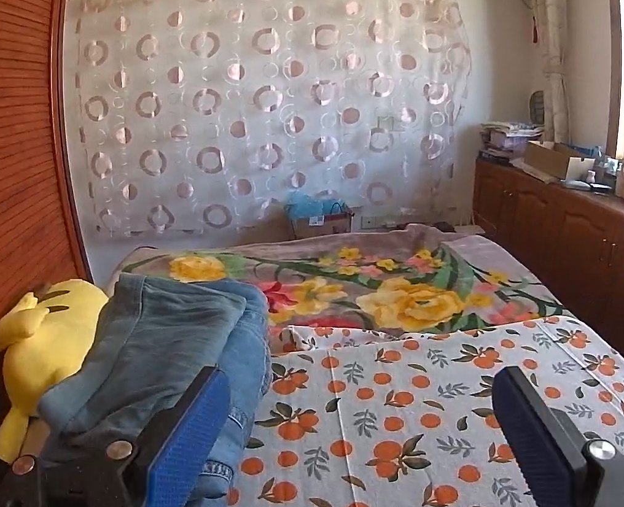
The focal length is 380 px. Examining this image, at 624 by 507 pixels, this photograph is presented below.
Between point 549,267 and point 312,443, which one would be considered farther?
point 549,267

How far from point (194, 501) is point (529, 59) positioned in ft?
8.77

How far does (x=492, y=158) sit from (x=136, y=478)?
234.6 cm

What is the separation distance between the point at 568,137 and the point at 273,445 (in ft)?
7.32

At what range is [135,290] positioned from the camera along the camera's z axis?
1.168 feet

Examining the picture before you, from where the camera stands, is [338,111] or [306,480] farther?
[338,111]

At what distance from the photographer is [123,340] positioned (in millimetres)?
309

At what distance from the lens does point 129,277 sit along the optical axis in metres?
0.36

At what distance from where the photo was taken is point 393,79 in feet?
6.27

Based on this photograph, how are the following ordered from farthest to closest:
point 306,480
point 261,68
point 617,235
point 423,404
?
point 261,68 → point 617,235 → point 423,404 → point 306,480

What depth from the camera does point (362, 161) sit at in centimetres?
206.7

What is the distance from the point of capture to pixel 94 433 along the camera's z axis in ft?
0.68

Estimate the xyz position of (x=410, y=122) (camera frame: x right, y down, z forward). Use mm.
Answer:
(538, -747, 2006)

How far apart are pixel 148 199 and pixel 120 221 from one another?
21.4cm

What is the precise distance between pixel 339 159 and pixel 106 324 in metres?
1.85

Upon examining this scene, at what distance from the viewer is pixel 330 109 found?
1940 millimetres

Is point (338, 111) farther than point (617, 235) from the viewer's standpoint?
Yes

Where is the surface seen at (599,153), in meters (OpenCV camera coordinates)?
(1.471, -0.555, 1.514)

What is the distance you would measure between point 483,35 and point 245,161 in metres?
1.60

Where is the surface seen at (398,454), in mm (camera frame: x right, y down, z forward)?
(76, 184, 306)

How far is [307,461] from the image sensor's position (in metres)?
0.31

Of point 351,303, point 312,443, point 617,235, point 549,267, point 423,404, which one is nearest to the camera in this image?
point 312,443

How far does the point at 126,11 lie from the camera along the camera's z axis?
154.0 cm
